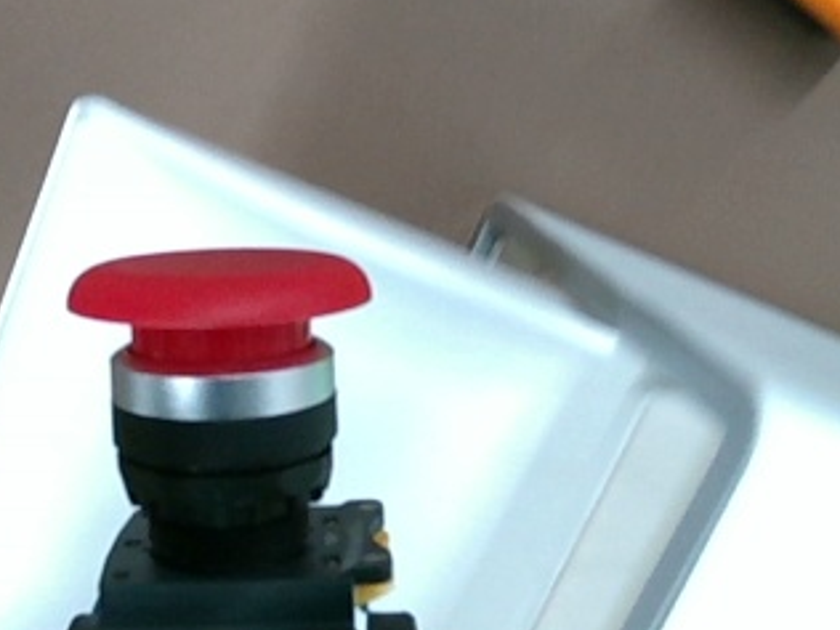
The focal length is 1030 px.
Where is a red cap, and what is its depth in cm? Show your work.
Position in the image: (224, 312)
Edge pixels: (75, 312), (333, 312)
Span in the image = 333 - 75 = 258 px
Real span ≈ 3.3 cm
Distance = focal length * real span / span in the image = 1030 * 3.3 / 258 = 13.2 cm
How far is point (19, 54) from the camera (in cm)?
45.6
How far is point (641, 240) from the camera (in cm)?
47.1
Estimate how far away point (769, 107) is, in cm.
45.5
